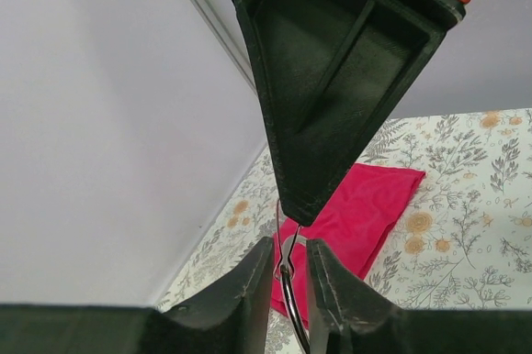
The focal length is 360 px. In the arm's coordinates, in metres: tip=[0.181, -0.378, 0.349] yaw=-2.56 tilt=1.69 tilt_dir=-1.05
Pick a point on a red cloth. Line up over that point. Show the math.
Red cloth: at (364, 209)
Spot straight below the gripper: below the picture
Offset right in the picture ≈ -0.028 m
Offset up in the picture ≈ 0.320 m
Picture right, in the arm's axes = (cos(yaw), sin(yaw)) = (cos(-2.56), sin(-2.56)) = (-0.836, -0.549)
Picture up, in the arm's axes = (-sin(yaw), cos(yaw)) = (0.549, -0.836)
Move = offset right × picture right + offset up × picture up = -0.028 × (-0.836, -0.549) + 0.320 × (0.549, -0.836) = (0.199, -0.252) m
Target = tip + move = (0.181, -0.378) + (0.199, -0.252) = (0.380, -0.630) m
Length of the move = √(0.199² + (-0.252)²) = 0.321 m
Lined up already (within 0.02 m)? 0.321 ≥ 0.02, so no
